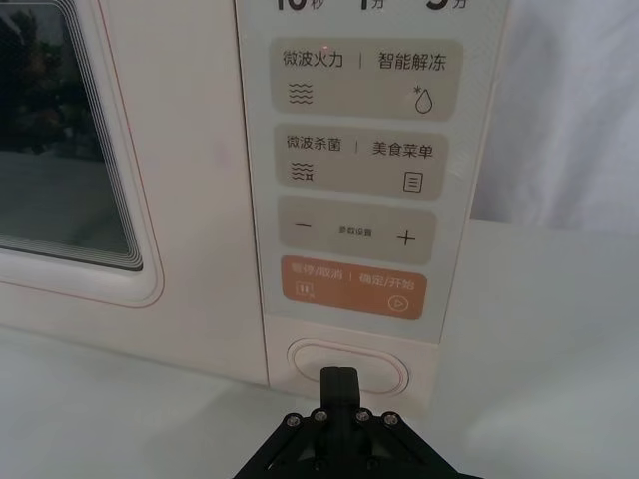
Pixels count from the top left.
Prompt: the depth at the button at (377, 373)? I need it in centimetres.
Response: Approximately 18 cm.

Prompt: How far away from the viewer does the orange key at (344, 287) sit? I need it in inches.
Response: Approximately 6 in.

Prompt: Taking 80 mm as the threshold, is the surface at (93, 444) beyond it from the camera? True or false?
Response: True.

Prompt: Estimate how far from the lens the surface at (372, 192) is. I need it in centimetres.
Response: Approximately 14 cm.

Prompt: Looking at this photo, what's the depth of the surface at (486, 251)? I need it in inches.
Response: Approximately 14 in.

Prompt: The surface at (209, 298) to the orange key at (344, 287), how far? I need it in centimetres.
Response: Approximately 7 cm.

